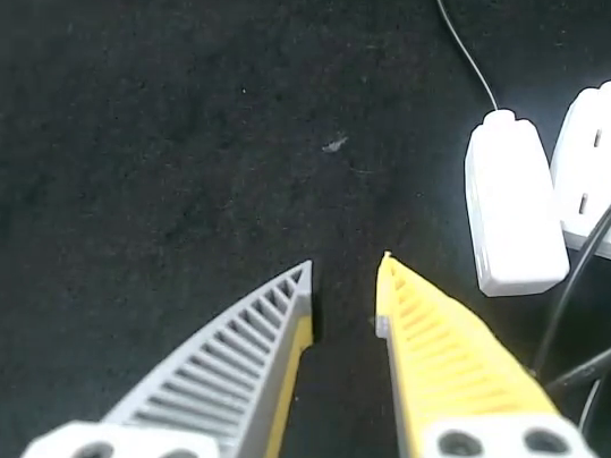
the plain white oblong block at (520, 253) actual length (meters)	0.053
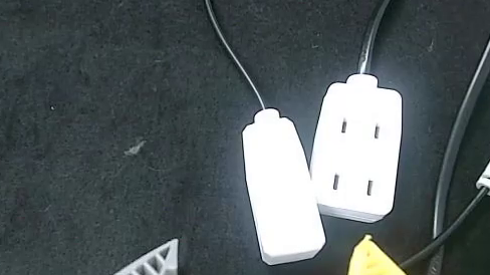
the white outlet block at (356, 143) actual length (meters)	0.055
